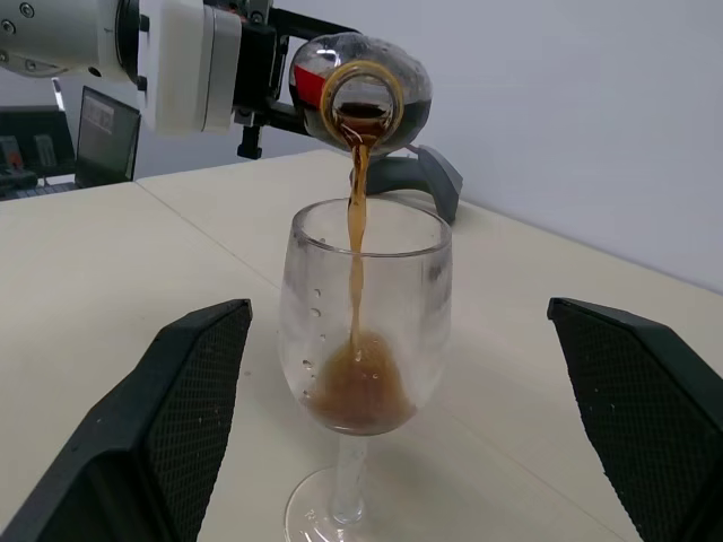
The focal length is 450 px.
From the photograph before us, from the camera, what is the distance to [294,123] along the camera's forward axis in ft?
0.64

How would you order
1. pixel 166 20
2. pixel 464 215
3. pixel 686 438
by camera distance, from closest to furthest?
pixel 686 438, pixel 166 20, pixel 464 215

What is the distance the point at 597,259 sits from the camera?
0.56m

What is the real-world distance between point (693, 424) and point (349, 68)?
0.478ft

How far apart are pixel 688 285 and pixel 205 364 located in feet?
2.02

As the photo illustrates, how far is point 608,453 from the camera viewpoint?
8.0 centimetres

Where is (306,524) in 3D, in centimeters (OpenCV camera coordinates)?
(-2.5, 13.6, 23.5)

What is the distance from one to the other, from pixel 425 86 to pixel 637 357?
135 mm

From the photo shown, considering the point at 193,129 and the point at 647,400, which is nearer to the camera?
the point at 647,400

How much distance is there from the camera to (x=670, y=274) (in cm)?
53.1

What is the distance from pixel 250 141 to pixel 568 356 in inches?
7.10

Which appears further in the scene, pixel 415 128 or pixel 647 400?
pixel 415 128

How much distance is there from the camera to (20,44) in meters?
0.20

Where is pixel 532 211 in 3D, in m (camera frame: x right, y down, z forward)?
(0.254, -0.084, 0.621)

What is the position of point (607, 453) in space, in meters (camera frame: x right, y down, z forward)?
(0.047, 0.033, 0.080)

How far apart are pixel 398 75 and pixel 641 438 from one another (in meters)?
0.14

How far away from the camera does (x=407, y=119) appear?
172 mm

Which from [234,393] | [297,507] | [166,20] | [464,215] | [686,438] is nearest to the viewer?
[686,438]

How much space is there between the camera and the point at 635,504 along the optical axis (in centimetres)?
7.2

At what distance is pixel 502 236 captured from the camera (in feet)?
1.95

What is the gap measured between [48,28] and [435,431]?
0.31m

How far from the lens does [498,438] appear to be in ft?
0.98
